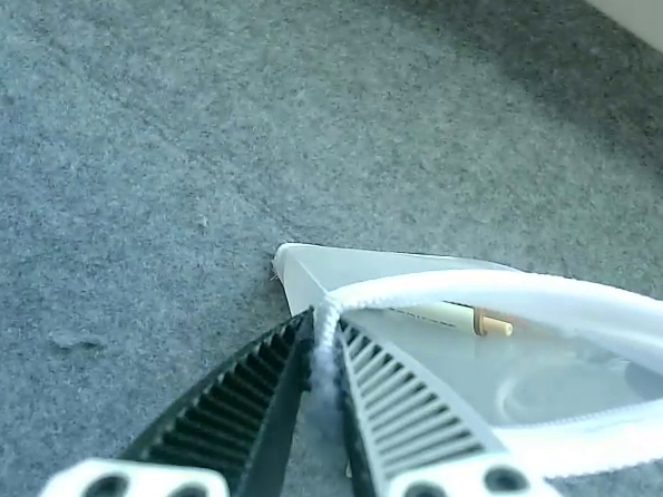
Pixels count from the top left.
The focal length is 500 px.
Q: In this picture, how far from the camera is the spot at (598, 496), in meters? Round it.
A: approximately 0.30 meters
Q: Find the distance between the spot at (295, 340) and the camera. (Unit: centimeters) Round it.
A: approximately 12 centimeters
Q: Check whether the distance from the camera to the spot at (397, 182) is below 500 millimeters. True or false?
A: true
